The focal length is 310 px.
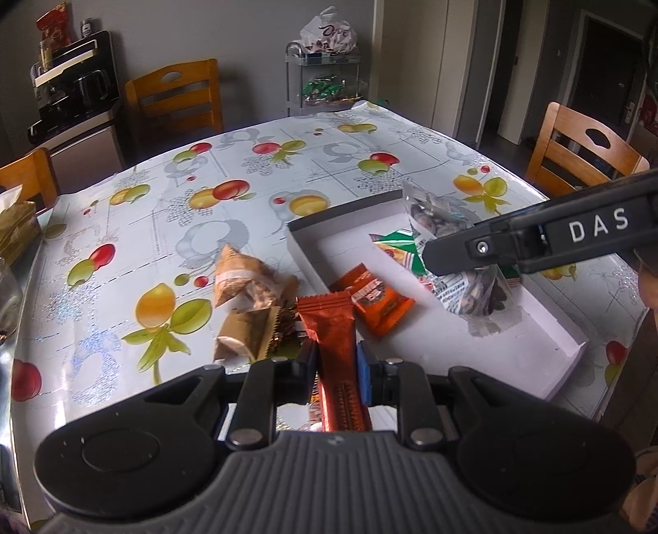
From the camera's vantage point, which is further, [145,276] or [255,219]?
[255,219]

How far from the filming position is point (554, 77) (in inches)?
90.54

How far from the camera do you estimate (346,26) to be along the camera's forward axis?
107.6 centimetres

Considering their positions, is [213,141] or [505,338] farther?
[213,141]

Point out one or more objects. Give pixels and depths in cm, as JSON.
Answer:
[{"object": "wooden chair", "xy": [177, 98], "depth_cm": 105.0}]

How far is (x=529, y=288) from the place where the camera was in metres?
0.28

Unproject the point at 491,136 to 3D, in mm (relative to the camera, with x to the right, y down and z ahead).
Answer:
(1717, -1491, 2744)

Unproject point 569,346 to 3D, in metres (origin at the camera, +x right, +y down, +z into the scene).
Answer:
(0.248, 0.076, 0.242)

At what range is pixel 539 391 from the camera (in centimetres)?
22.7

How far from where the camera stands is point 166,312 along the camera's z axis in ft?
0.96

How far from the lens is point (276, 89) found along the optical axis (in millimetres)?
1337

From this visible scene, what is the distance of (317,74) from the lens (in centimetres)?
128.0

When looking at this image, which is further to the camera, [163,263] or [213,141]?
[213,141]

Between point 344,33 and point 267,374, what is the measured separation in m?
1.51

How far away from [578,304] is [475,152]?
34.3 cm

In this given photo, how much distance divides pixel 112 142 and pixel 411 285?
1.14m

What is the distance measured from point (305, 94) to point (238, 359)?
1.45 metres

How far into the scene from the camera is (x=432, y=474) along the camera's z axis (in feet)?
0.15
